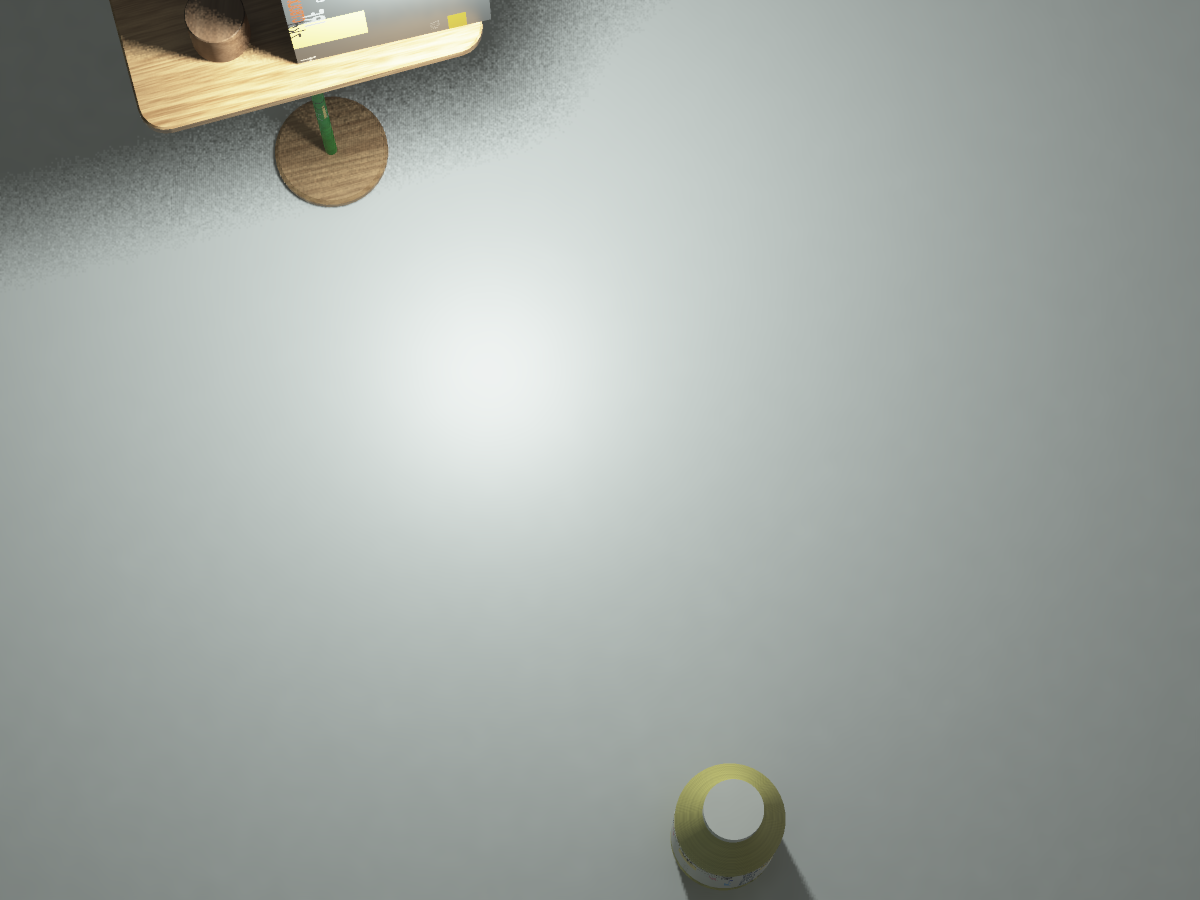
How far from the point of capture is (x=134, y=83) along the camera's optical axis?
5.269ft

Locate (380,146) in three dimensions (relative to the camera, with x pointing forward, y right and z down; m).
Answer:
(1.845, -0.122, -0.169)

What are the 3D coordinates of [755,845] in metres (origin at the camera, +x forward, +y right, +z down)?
(1.656, 0.078, 0.197)

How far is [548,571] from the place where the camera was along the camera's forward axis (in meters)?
1.802

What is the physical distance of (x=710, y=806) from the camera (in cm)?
163.3

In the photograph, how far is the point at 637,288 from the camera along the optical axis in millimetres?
1836

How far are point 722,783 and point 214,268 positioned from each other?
0.432 metres

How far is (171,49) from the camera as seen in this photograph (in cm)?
161.0

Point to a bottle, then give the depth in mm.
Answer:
(727, 826), 1631 mm

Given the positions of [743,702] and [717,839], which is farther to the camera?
[743,702]

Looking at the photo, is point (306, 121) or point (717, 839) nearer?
point (717, 839)

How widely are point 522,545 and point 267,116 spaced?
283 mm

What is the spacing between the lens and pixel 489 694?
1.788 m

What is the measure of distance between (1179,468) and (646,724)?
0.324 m

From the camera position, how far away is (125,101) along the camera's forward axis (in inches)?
73.17

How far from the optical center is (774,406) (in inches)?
71.74

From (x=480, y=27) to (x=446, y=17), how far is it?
0.024m
